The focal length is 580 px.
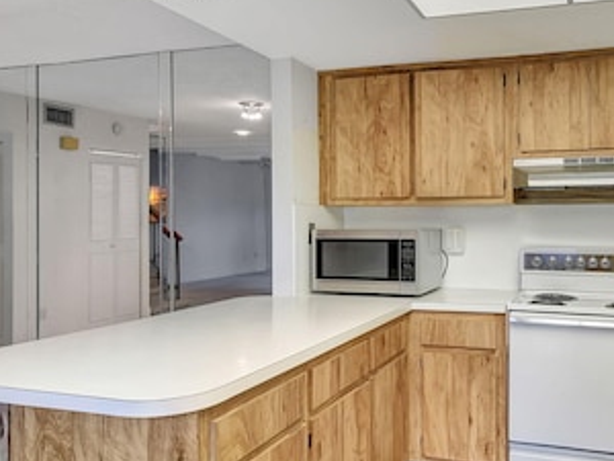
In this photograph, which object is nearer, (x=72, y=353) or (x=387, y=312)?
(x=72, y=353)

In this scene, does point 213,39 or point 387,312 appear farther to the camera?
point 213,39

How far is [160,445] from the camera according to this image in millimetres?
1525

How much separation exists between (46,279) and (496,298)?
3.39 metres

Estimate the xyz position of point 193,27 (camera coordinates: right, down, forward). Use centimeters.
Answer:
(-59, -112, 332)

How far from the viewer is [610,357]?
235cm

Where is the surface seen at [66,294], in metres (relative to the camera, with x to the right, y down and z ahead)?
(-1.72, 0.46, 4.75)

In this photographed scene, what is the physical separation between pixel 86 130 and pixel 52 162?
0.35 meters

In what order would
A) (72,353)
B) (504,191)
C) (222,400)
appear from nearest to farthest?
(222,400) < (72,353) < (504,191)

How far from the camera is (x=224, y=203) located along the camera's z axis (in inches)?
162

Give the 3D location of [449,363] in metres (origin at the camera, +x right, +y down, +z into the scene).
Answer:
(0.70, 0.64, 2.76)

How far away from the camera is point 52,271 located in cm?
473

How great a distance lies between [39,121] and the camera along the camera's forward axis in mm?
4667

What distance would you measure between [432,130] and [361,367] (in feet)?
4.61

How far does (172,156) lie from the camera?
13.0 feet

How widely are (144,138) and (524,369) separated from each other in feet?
9.63

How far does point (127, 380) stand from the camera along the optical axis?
5.26 ft

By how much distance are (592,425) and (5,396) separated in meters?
2.18

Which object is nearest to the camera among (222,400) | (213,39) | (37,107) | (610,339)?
(222,400)

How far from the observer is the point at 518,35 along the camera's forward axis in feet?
8.34

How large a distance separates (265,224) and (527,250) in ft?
4.88

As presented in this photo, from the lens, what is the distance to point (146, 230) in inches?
166

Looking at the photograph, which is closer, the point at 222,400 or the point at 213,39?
the point at 222,400
